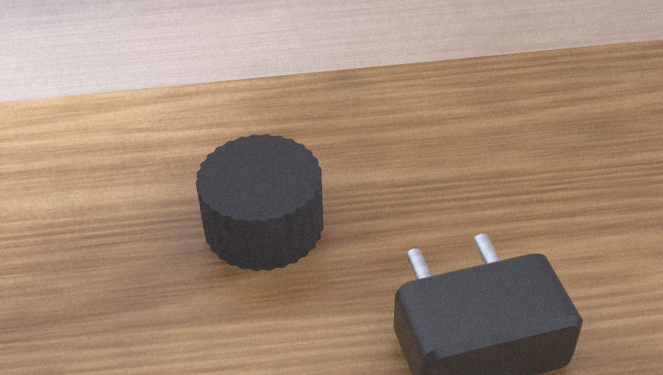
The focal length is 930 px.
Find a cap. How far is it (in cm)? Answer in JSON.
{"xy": [261, 201], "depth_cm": 24.8}
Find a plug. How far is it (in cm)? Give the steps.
Location: (485, 316)
Edge pixels: (394, 304), (573, 304)
Size in the image = 573 - 394 = 179 px
True size ~ 4.3 cm
Distance = focal length * true size / size in the image = 930 * 4.3 / 179 = 22.3 cm
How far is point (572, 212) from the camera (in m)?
0.27
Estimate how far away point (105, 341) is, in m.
0.24
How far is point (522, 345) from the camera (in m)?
0.22
